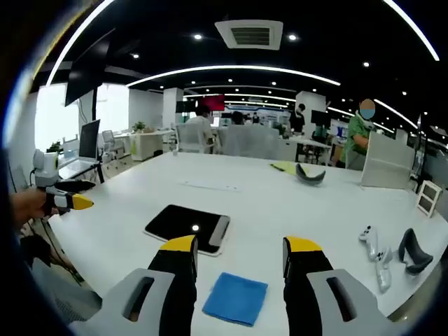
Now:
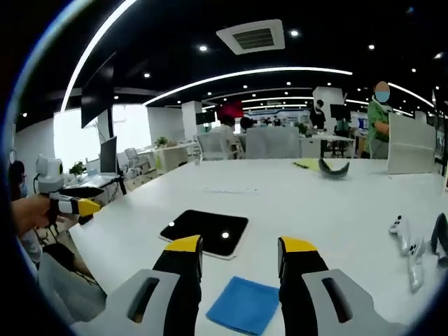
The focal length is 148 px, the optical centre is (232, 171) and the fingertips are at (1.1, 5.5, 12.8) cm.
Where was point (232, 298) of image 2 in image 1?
[224, 293]
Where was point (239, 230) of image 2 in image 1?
[222, 228]
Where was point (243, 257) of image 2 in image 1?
[228, 254]
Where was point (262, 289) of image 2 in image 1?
[250, 284]
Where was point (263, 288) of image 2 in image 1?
[251, 283]
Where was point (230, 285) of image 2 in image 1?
[220, 280]
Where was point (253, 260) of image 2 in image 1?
[238, 257]
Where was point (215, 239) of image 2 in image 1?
[200, 236]
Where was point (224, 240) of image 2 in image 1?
[209, 237]
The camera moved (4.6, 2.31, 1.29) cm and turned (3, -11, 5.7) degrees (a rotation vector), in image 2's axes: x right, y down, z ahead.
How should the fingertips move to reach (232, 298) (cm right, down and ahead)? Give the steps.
Match in image 1: (224, 293)
Lens distortion: noticeable, but triangulation still works here
Without the rotation = (224, 293) rotated by (-3, 11, -5.7) degrees = (266, 308)
Disparity in x = 266 - 232 = 34 px
Pixels from centre = 266 - 232 = 34 px
Depth = (focal length · move right - pixels from centre · move ahead) / disparity = (148 · 4.6 - 34 · 1.29) / 34 = (680.8 - 43.86) / 34 = 636.94 / 34 = 18.7 cm
Right of the camera ≈ -0.1 cm
Down from the camera ≈ 22.3 cm
From the fingertips = (right, down, depth) - fingertips = (-0.1, 22.3, 18.7) - (1.1, 5.5, 12.8) = (-1.2, 16.8, 5.9) cm
Is that point where the fingertips would close? no
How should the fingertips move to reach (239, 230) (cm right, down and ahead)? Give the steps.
Match in image 1: (222, 228)
Lens distortion: small
Without the rotation = (222, 228) rotated by (-3, 11, -5.7) degrees = (257, 237)
Disparity in x = 257 - 239 = 18 px
Pixels from centre = 257 - 232 = 25 px
Depth = (focal length · move right - pixels from centre · move ahead) / disparity = (148 · 4.6 - 25 · 1.29) / 18 = (680.8 - 32.25) / 18 = 648.55 / 18 = 36.0 cm
Right of the camera ≈ 1.6 cm
Down from the camera ≈ 15.3 cm
From the fingertips = (right, down, depth) - fingertips = (1.6, 15.3, 36.0) - (1.1, 5.5, 12.8) = (0.5, 9.8, 23.2) cm
Is that point where the fingertips would close? no
